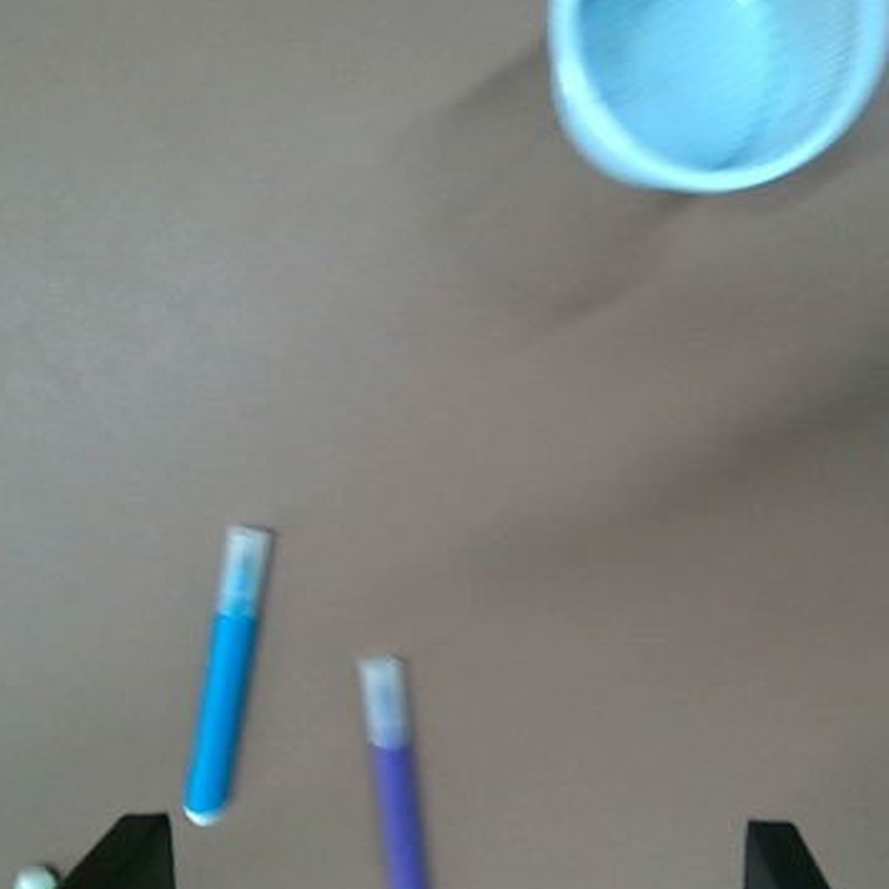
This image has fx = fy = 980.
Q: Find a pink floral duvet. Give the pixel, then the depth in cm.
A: no pink floral duvet in view
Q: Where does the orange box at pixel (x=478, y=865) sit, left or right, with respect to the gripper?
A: not found
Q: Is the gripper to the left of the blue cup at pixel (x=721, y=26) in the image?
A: yep
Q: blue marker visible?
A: yep
